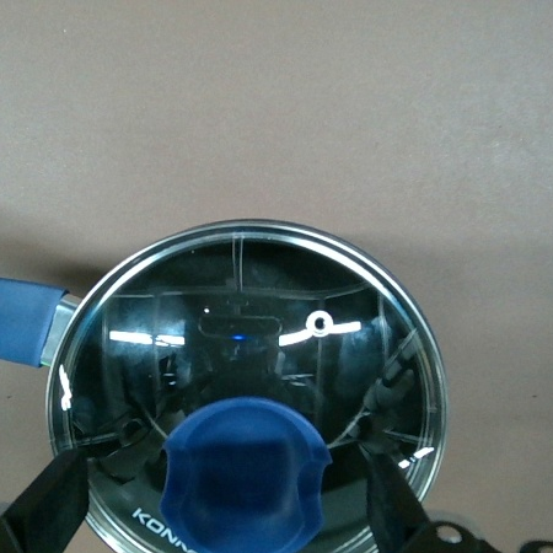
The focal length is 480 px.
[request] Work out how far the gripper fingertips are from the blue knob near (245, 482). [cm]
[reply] I estimate 0.8 centimeters.
